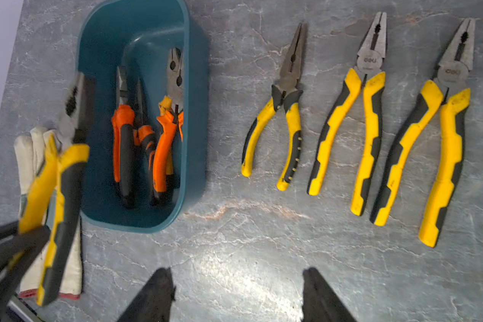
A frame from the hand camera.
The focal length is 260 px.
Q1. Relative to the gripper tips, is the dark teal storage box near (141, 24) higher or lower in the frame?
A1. higher

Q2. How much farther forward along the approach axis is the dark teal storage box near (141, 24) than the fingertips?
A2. ~301 mm

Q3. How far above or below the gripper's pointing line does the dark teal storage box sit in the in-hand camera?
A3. 63 mm up

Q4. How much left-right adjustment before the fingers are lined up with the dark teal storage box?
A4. 124 mm to the left

